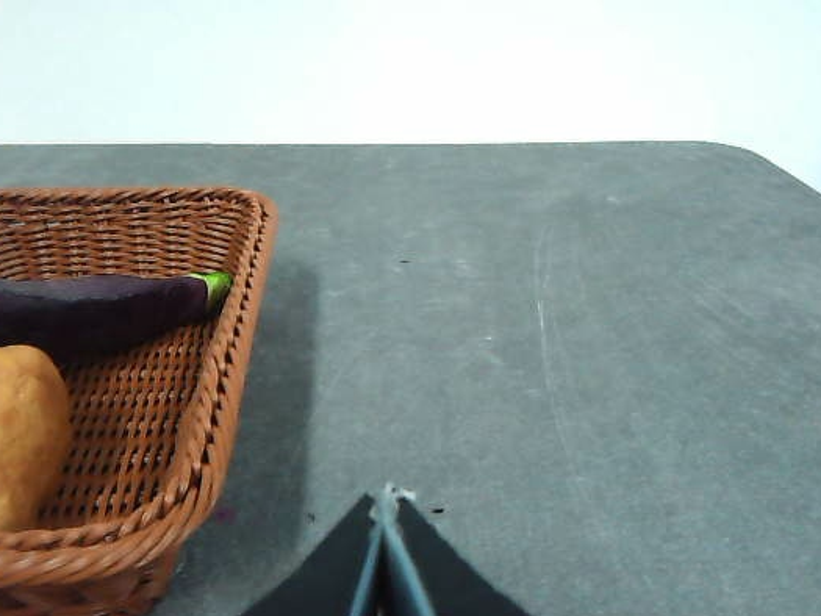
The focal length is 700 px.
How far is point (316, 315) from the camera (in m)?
0.432
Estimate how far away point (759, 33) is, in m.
0.679
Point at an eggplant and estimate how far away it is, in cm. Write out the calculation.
Pixel: (102, 313)
Edge pixels: (68, 277), (71, 358)
Span in pixels = √((71 - 68)² + (358 - 277)²) = 81 px
Physical span ≈ 3.8 cm
Distance = focal length × physical span / span in pixels = 700 × 3.8 / 81 = 32.8 cm
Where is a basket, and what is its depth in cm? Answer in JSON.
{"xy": [157, 405], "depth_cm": 33.1}
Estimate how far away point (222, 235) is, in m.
0.417
